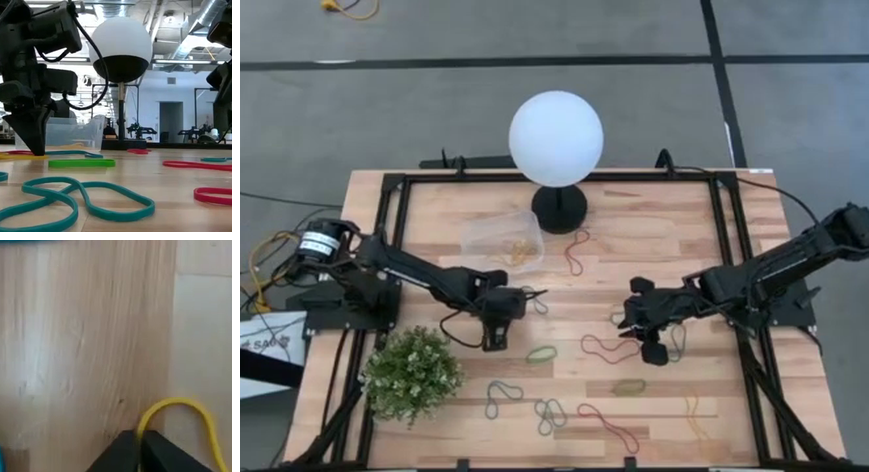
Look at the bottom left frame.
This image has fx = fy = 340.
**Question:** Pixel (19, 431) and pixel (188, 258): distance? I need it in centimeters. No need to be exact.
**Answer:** 8 centimeters

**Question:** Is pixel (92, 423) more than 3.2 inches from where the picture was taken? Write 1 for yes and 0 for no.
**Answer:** 1

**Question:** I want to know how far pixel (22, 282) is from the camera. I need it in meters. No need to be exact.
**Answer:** 0.11 meters

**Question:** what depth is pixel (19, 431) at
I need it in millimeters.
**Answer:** 109 millimeters

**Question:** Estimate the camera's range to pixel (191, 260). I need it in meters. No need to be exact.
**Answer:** 0.11 meters

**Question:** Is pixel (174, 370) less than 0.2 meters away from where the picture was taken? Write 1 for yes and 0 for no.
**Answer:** 1

